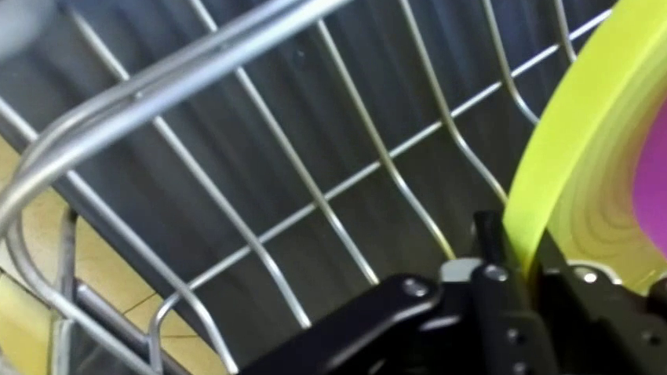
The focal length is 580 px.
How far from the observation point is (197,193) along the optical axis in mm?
210

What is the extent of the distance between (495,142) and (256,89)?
0.108 m

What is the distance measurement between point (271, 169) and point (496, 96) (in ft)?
0.322

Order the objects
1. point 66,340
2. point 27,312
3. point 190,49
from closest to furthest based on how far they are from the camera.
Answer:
point 190,49
point 66,340
point 27,312

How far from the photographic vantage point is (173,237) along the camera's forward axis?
0.215 metres

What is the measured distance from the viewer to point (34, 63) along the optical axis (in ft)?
0.643

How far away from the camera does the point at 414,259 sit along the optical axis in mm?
259

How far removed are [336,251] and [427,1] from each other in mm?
106

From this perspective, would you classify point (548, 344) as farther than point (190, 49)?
No

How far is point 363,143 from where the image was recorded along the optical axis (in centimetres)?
22.3

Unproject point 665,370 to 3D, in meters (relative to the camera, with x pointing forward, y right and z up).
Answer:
(0.083, 0.051, -0.028)

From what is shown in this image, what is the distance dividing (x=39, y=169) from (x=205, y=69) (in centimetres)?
3.6

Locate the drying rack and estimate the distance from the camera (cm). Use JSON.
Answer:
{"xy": [270, 151], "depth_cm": 21.2}

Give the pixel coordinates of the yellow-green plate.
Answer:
(592, 127)

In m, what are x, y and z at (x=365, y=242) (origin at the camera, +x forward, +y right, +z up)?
(0.245, 0.014, -0.024)

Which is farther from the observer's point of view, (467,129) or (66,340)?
(467,129)

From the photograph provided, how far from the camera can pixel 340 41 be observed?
20.2 centimetres

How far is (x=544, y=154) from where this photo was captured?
5.24 inches

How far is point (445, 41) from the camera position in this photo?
21.6cm
